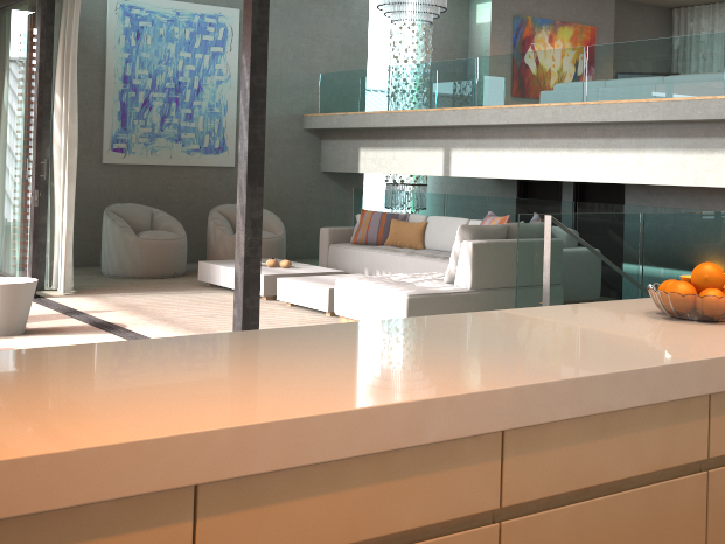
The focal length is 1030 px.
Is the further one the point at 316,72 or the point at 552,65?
the point at 316,72

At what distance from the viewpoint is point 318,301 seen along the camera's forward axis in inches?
355

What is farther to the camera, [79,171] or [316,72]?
[316,72]

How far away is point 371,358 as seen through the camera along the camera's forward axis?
2192 mm

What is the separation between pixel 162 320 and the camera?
8.61 metres

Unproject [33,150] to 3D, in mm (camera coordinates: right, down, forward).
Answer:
(-3022, -1136, 9712)

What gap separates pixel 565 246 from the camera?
7833 mm

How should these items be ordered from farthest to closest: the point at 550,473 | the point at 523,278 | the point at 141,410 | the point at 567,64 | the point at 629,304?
the point at 567,64
the point at 523,278
the point at 629,304
the point at 550,473
the point at 141,410

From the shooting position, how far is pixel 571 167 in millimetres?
10173

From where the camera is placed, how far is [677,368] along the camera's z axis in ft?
7.22

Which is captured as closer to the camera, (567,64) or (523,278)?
(523,278)

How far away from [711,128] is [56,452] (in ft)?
26.7

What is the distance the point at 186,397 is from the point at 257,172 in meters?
4.81

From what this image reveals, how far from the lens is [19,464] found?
4.80 feet

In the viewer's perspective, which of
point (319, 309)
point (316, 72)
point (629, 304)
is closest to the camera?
point (629, 304)

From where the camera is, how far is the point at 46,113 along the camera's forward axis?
10129 millimetres

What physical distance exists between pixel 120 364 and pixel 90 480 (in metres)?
0.59

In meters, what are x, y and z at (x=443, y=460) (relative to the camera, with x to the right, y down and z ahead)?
(0.15, 0.33, 1.89)

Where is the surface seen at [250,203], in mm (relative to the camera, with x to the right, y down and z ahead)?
(-699, -433, 6543)

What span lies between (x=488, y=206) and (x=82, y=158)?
4831 millimetres

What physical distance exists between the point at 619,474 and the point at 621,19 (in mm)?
16268

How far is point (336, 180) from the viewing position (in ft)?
47.2

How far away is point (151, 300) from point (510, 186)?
18.1ft
